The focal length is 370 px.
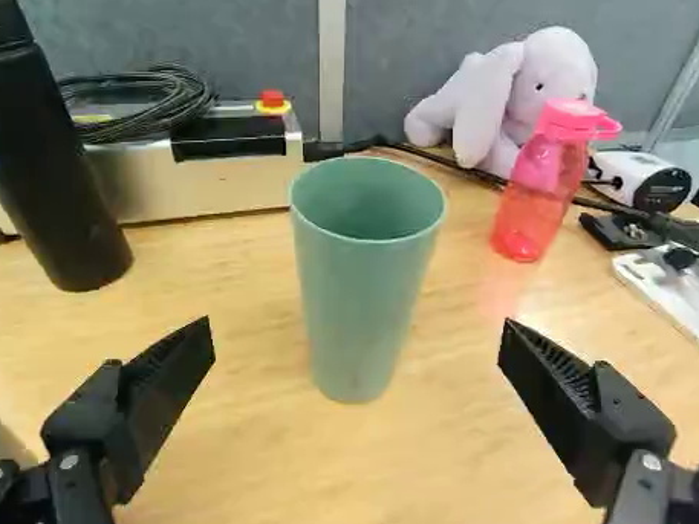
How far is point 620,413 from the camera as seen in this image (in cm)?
11.2

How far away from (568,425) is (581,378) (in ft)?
0.061

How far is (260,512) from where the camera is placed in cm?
23.1

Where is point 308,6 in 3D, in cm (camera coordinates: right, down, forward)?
(-6.0, -37.0, 51.0)

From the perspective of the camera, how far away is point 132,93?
482 millimetres

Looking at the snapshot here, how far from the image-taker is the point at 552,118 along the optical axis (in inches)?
12.81

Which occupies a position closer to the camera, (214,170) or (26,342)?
(26,342)

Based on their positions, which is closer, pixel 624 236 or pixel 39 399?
pixel 39 399

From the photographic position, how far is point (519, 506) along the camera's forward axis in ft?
0.776

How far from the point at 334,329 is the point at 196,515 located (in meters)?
0.140

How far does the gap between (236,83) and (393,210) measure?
17.29 inches

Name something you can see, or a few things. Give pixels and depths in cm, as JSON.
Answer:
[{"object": "table", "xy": [315, 521], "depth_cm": 22.8}, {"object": "green cup", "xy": [367, 260], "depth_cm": 17.6}]

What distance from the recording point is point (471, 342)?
33.0 cm

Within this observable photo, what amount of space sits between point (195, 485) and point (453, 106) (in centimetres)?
53.2

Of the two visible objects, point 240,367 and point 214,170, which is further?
point 214,170

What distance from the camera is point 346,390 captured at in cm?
27.0

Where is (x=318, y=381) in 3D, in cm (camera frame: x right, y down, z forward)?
(-2.3, 9.0, 28.1)

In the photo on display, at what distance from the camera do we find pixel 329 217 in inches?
9.80
